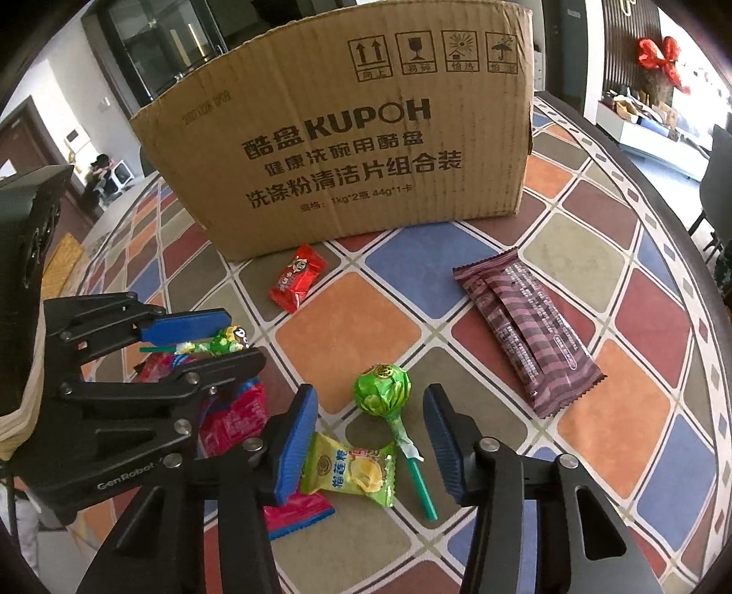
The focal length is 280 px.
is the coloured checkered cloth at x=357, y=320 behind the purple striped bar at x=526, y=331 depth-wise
yep
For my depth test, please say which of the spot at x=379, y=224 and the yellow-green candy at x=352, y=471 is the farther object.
the spot at x=379, y=224
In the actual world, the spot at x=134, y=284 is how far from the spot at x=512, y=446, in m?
0.406 m
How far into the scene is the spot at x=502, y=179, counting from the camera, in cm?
14.8 cm
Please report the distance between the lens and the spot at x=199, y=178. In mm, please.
138 mm
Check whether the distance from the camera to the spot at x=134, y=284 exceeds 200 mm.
yep
